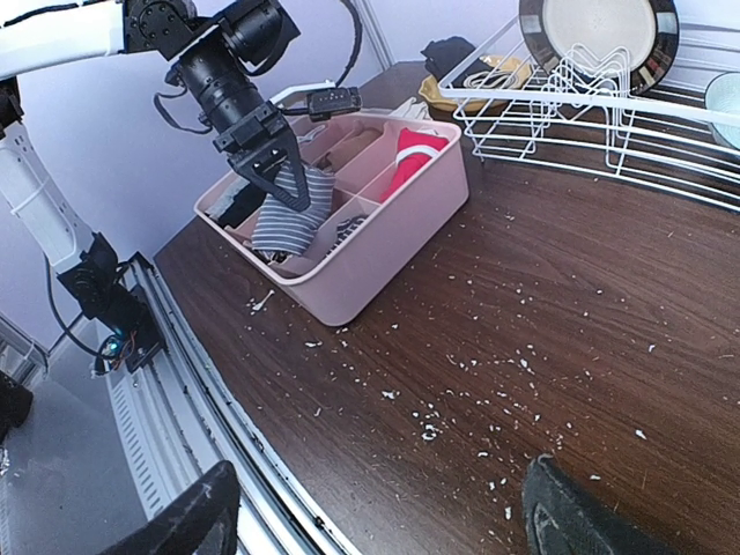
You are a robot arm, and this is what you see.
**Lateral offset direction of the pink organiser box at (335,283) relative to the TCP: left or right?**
left

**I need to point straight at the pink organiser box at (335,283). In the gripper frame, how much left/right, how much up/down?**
36 mm left and 53 mm down

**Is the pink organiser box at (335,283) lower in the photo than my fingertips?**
no

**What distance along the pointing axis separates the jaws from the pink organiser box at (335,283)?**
244 mm

